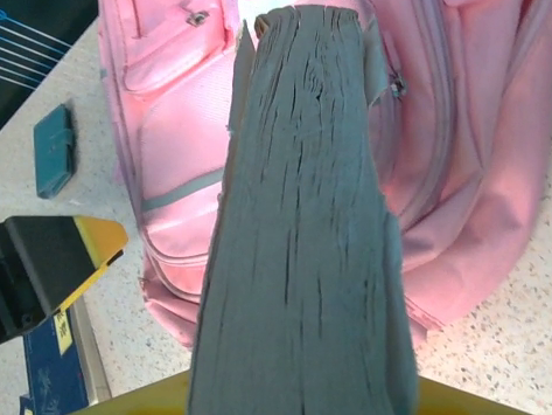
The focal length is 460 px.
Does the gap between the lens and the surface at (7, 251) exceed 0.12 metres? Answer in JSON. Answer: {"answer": true}
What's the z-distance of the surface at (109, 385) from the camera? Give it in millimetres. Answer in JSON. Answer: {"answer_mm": 477}
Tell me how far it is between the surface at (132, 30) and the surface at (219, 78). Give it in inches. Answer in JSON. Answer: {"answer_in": 5.1}
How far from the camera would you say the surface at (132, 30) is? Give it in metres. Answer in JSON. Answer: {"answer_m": 0.409}
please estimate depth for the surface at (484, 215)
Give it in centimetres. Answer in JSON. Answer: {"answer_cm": 24.3}
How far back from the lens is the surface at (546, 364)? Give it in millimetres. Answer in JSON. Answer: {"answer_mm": 236}
